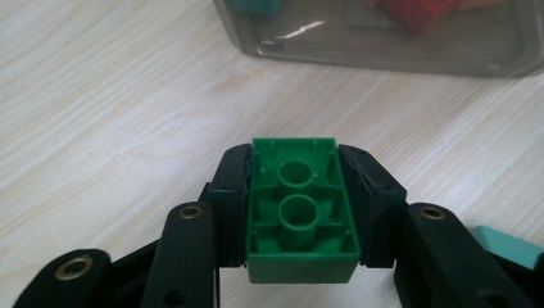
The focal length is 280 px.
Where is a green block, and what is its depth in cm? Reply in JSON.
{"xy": [303, 241], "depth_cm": 8.1}
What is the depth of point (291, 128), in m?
0.166
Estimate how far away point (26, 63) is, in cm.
18.7
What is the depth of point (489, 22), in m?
0.175
